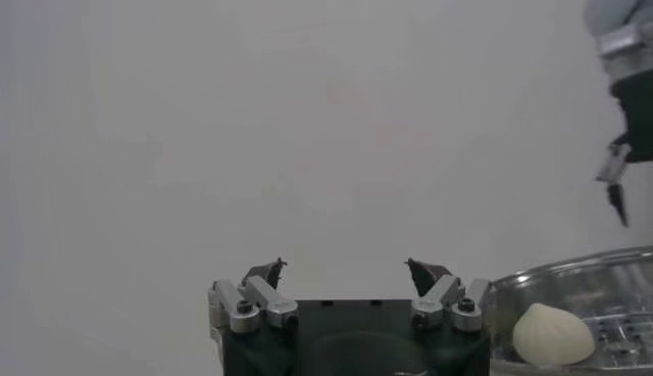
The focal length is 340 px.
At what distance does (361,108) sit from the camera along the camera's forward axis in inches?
24.92

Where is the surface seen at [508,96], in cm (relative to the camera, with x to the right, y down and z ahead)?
(37.3, -19.1, 68.9)

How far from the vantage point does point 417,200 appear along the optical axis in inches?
25.39

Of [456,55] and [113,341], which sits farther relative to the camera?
[456,55]

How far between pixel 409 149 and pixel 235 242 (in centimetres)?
36.6

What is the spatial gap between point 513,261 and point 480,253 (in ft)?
0.239

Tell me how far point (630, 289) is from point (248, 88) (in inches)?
24.48

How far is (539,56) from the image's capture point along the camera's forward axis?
70.2cm

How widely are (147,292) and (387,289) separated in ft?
1.372

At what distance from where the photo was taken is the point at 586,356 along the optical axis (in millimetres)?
347

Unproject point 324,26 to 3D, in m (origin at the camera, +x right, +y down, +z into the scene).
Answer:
(-0.006, -0.304, 0.625)

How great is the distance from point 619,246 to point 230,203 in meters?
0.790

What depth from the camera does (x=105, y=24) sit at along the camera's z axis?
0.567 metres

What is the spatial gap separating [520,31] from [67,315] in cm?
99.1

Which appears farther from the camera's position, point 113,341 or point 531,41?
point 531,41

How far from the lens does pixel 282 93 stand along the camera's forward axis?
610mm

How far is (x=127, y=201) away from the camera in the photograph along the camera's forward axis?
0.563 metres

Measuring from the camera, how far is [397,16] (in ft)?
2.124

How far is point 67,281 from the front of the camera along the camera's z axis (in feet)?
1.779

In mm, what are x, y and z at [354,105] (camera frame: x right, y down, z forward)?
(49, -157, 631)

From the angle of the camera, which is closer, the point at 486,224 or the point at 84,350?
the point at 84,350
